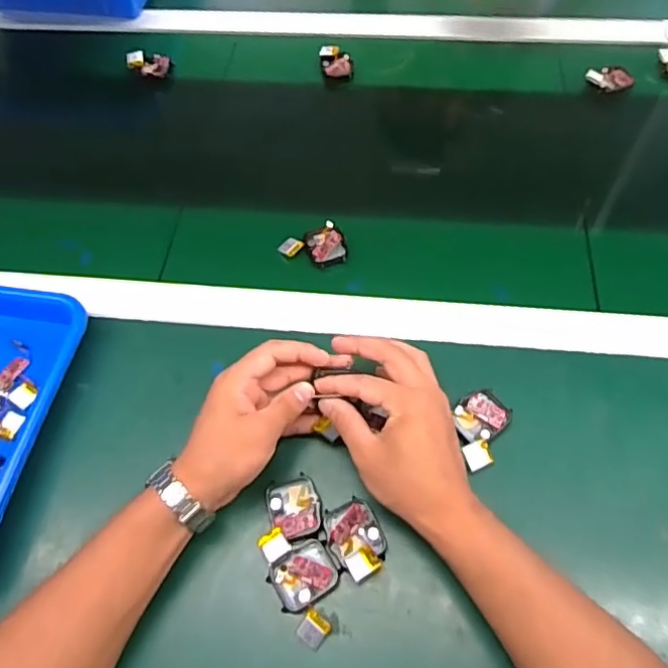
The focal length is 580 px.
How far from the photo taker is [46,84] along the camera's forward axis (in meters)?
1.04

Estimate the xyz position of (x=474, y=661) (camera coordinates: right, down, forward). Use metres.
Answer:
(0.093, 0.216, 0.391)

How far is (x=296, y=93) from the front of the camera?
0.69m

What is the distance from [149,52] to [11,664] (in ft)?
2.13

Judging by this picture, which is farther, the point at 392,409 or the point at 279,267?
the point at 279,267

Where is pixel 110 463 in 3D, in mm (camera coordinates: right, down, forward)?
(-182, 105, 481)

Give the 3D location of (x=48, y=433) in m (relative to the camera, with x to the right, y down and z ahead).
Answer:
(-0.228, 0.079, 0.473)

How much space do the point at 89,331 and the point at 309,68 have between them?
40.5 centimetres

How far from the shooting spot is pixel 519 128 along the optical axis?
1006 millimetres

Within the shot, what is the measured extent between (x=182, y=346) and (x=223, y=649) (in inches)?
9.57

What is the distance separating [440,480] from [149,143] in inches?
22.55

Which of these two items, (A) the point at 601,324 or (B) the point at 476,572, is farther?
(A) the point at 601,324

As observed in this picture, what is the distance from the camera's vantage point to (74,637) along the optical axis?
365 millimetres

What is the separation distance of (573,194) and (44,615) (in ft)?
3.34

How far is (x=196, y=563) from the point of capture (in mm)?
424

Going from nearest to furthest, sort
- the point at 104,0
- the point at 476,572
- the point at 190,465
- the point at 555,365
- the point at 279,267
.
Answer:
the point at 476,572, the point at 190,465, the point at 555,365, the point at 279,267, the point at 104,0

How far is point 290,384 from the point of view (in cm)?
43.7

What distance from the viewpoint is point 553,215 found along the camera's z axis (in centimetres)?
109.6

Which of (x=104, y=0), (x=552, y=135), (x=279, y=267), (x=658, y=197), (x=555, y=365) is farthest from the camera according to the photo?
(x=552, y=135)

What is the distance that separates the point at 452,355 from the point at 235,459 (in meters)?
0.20

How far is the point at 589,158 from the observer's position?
99.5cm

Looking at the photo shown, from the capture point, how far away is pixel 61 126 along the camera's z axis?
108.3 cm
